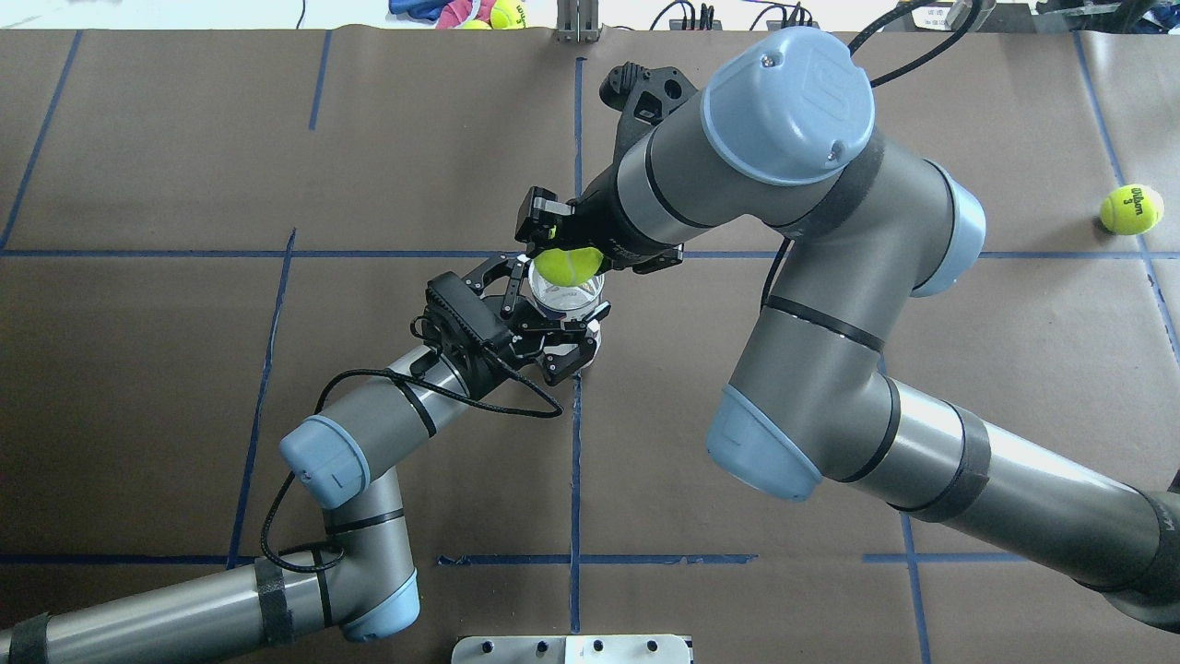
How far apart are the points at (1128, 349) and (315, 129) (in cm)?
118.2
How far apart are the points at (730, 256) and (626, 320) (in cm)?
17.5
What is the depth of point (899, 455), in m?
0.39
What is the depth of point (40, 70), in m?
0.99
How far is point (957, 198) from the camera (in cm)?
37.3
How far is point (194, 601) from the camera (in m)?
0.54
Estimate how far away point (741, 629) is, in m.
0.73
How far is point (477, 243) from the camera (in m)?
0.90
